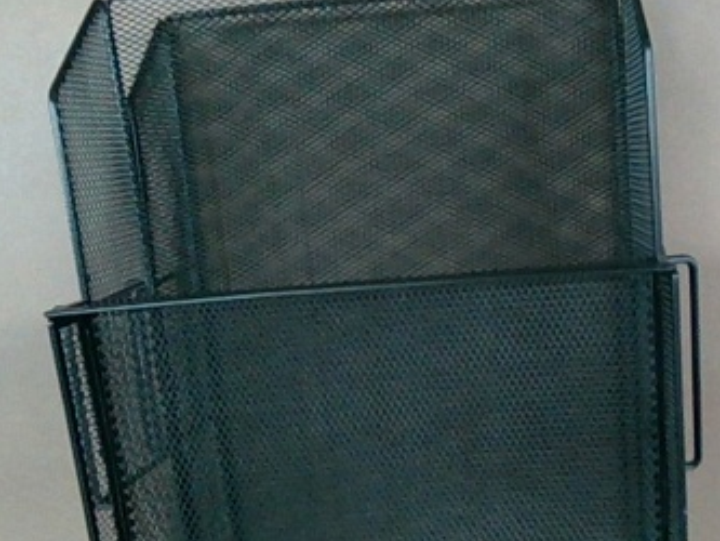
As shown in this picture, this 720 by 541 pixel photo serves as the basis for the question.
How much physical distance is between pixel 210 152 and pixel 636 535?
321 millimetres

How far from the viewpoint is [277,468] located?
19.52 inches

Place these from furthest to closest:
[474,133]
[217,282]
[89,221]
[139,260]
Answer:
[217,282] > [474,133] > [139,260] > [89,221]

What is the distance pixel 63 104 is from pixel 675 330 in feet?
0.861

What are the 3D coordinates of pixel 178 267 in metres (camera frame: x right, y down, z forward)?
(-0.097, -0.001, 0.472)

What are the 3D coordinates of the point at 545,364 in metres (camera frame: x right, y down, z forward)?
(0.105, 0.053, 0.462)

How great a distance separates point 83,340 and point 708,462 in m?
0.340

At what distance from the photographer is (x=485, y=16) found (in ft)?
1.460

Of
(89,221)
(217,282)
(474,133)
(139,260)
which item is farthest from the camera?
(217,282)

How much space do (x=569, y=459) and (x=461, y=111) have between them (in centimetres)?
20.5

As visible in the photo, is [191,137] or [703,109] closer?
[703,109]

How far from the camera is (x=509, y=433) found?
47.0 cm

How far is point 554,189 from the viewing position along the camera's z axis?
454 mm

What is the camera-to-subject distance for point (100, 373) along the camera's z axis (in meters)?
0.366

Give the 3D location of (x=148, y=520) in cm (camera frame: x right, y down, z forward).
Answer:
(-9.7, 11.6, 39.9)

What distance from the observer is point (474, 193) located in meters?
0.462

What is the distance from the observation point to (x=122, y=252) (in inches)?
15.71

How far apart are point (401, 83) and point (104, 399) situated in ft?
0.730

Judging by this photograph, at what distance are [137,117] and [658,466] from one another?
295 mm

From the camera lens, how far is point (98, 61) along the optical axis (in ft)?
1.285

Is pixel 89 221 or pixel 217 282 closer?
pixel 89 221

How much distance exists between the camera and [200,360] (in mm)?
490

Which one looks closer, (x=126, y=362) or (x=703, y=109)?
(x=126, y=362)
